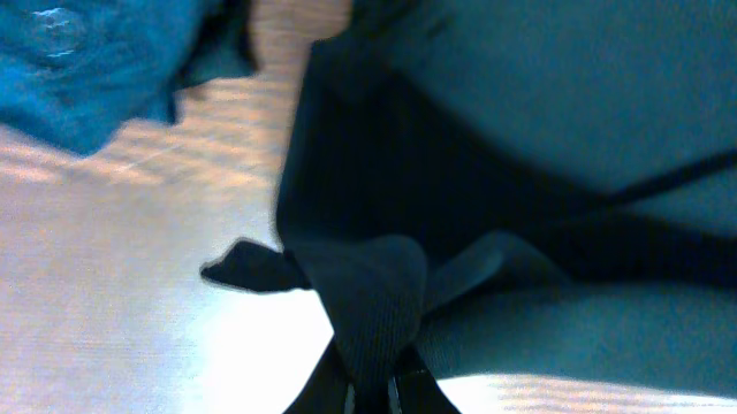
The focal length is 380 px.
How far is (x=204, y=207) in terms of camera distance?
0.240 m

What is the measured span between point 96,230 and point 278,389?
15.5 cm

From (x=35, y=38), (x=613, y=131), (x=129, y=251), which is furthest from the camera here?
(x=613, y=131)

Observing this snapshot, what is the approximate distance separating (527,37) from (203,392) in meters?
0.320

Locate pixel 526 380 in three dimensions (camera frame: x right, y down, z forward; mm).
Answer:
(112, 124, 267)

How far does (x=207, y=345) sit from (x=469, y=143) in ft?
0.722

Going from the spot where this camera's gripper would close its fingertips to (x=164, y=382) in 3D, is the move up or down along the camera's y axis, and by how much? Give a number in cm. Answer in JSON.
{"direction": "down", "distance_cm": 8.0}

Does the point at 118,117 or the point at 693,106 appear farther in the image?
the point at 693,106

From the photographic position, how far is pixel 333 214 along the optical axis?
24.9cm

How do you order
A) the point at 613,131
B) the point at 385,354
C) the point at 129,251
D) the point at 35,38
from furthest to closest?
the point at 613,131, the point at 129,251, the point at 35,38, the point at 385,354

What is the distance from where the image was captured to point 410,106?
0.252 meters

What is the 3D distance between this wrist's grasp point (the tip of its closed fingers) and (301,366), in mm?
177

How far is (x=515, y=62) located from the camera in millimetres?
252

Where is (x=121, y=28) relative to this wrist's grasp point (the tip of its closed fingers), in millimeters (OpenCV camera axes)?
(-98, -105, 51)

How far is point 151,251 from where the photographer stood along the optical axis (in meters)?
0.238

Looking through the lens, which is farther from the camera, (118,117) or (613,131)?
(613,131)

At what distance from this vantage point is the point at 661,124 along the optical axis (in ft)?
0.844

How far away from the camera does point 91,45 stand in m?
0.143

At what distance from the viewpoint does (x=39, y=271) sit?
232 millimetres

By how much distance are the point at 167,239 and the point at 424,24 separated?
217 millimetres

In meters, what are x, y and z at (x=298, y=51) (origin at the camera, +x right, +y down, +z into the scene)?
(-0.047, -0.102, 0.243)

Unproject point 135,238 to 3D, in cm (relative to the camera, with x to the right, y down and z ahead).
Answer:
(-15.1, 2.0, 23.7)

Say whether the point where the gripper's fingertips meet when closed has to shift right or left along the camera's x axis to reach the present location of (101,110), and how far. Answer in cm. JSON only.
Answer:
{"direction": "left", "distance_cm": 10.7}

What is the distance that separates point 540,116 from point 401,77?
0.100 metres

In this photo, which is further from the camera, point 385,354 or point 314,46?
point 314,46

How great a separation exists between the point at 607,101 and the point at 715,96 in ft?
0.241

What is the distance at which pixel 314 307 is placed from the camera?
0.819 ft
